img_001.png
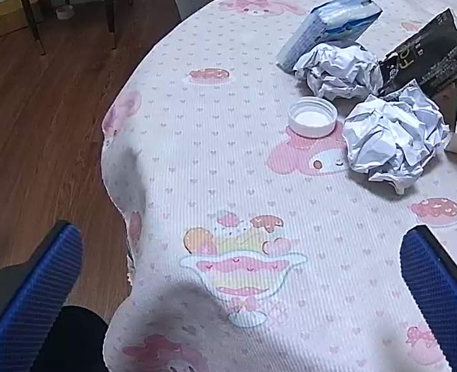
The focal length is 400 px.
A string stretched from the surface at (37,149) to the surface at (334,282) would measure 39.5 in.
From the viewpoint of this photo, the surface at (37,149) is 39.2 in away.
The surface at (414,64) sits 8.7 in from the camera.
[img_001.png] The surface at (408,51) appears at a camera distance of 9.0 in.
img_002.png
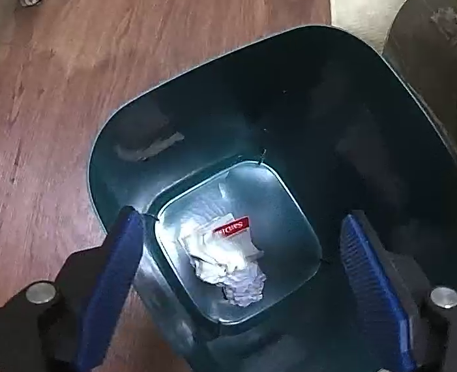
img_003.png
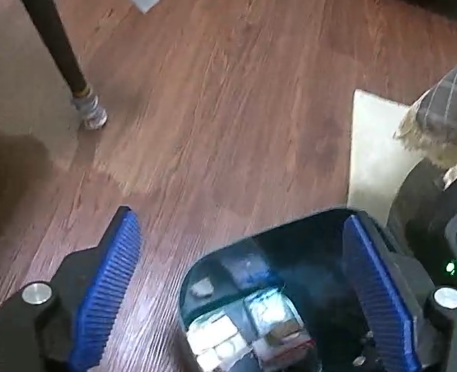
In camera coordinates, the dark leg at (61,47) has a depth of 20.5 in.
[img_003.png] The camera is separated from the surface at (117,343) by 21.7 in.
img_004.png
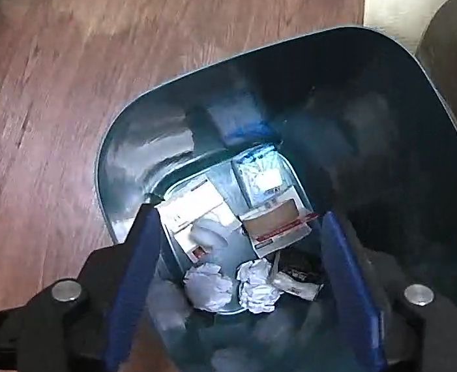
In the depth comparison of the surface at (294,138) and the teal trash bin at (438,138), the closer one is the teal trash bin at (438,138).
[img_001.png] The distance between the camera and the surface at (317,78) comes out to 9.6 in.
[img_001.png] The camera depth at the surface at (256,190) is 8.4 in.
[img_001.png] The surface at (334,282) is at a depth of 6.9 in.
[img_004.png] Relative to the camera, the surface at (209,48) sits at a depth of 20.4 in.
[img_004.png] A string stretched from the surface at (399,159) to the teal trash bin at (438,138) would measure 2.4 in.
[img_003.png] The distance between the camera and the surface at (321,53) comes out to 35.5 in.
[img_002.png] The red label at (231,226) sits 18.6 in from the camera.
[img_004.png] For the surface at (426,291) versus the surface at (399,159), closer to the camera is the surface at (426,291).
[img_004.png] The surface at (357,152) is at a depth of 14.6 in.
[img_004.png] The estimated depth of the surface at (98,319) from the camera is 3.1 in.
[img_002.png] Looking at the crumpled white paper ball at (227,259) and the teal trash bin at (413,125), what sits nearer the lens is the teal trash bin.
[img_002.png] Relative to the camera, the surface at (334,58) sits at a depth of 11.3 in.
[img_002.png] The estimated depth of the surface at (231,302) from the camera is 18.3 in.
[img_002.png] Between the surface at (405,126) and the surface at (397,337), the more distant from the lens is the surface at (405,126).
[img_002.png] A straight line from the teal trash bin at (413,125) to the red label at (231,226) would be 10.0 in long.
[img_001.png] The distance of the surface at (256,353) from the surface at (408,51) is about 7.8 in.
